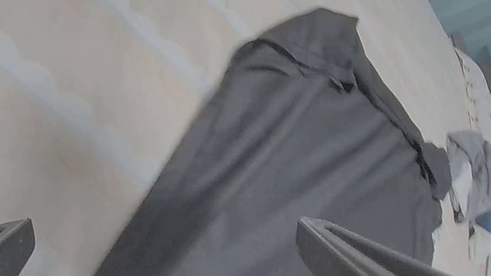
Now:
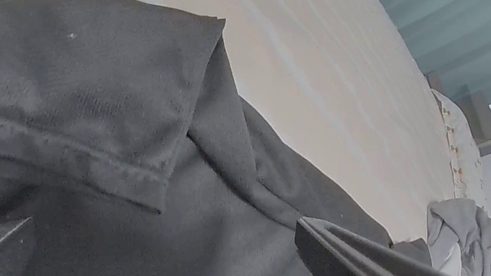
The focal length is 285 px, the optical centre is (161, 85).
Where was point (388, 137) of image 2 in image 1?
[419, 79]
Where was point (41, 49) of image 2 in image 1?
[317, 35]
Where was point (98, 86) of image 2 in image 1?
[332, 48]
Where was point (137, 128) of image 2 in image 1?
[343, 63]
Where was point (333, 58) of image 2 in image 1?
[388, 29]
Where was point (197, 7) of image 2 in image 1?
[340, 9]
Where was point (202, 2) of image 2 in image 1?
[340, 6]
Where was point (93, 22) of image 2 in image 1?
[323, 22]
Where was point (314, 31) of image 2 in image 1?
[378, 12]
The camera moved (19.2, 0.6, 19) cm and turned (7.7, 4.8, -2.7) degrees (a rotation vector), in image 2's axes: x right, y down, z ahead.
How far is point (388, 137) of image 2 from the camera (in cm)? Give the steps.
Match in image 1: (419, 79)
Lens distortion: too large to triangulate
Depth ≈ 32.2 cm
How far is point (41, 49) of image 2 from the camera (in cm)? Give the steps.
Match in image 1: (317, 35)
Lens distortion: too large to triangulate
Depth ≈ 10.8 cm
